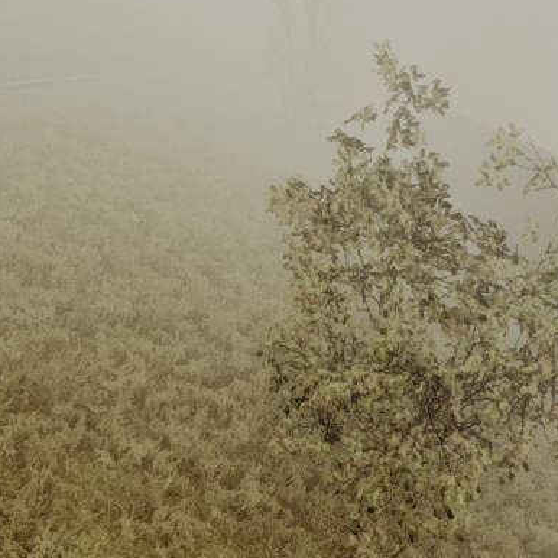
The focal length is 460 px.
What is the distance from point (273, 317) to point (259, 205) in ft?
24.0

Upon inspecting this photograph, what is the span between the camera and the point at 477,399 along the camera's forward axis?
552 cm

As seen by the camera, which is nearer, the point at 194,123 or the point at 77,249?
the point at 77,249

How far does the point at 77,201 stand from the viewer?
12.1 m

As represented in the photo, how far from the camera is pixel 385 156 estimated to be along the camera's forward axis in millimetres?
5576

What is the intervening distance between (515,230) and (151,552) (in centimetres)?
1670

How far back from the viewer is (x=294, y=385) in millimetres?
5688

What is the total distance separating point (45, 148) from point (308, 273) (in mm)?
12274

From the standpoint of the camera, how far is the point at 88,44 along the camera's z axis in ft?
104

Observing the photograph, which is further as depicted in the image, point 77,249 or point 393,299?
point 77,249

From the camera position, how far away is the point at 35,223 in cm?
1041

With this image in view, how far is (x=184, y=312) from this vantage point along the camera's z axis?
30.6 feet

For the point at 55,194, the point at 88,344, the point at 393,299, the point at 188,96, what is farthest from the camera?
the point at 188,96

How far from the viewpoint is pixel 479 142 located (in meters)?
23.2

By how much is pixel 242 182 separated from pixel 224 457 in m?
13.4

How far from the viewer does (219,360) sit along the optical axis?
319 inches

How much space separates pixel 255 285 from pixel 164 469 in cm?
611

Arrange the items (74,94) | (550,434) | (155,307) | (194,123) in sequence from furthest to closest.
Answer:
(194,123) > (74,94) > (550,434) > (155,307)

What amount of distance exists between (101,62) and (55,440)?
27.6 m

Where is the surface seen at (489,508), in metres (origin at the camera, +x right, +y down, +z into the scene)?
(3.74, 4.06, 7.88)

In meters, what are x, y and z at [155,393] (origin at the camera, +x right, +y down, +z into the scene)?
(-1.87, 1.77, 7.33)

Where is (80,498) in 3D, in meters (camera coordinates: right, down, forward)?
(-2.39, 2.67, 5.87)

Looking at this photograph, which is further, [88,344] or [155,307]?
[155,307]
